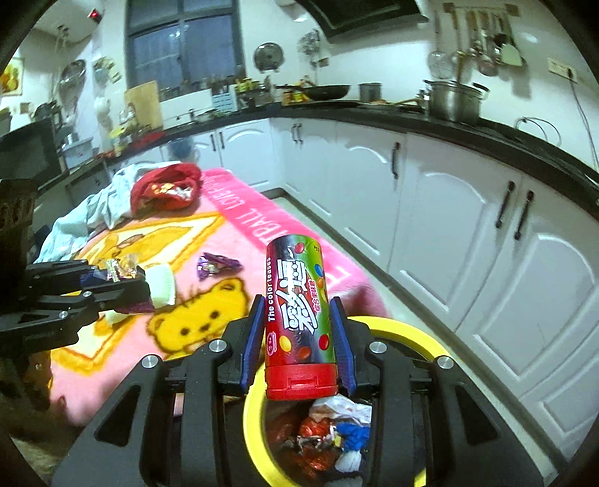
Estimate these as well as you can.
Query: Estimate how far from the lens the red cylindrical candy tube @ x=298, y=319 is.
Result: about 102 mm
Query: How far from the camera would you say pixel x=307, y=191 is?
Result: about 1420 mm
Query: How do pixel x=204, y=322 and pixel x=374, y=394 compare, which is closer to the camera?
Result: pixel x=374, y=394
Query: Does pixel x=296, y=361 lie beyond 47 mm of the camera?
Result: yes
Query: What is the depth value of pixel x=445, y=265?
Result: about 625 mm
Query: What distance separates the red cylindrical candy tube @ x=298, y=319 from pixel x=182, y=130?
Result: about 1694 mm
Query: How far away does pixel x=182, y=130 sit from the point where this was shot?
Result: about 1322 mm
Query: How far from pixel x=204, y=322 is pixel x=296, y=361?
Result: about 215 mm
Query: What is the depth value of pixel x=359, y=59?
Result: about 1154 mm
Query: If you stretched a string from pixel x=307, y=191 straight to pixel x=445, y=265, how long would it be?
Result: about 983 mm
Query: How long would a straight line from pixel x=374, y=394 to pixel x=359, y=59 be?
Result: about 1771 mm
